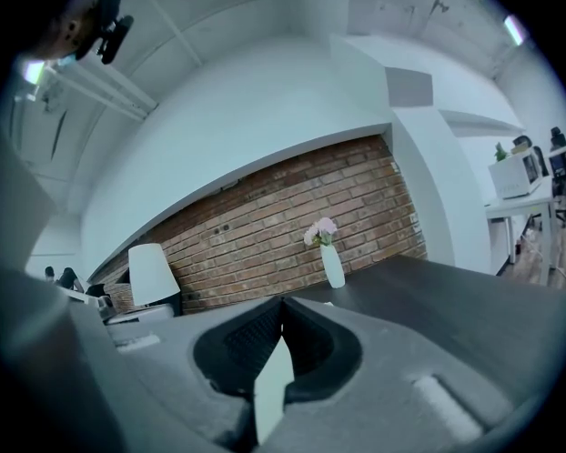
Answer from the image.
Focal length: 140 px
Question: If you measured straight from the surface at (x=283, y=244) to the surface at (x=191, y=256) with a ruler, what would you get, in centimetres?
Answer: 64.6 centimeters.

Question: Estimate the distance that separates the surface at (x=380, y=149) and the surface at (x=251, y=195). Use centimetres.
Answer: 82.7 centimeters.

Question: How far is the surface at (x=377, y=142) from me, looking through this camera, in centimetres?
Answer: 66.5 centimeters.

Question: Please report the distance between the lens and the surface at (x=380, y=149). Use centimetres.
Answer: 66.0 centimeters.

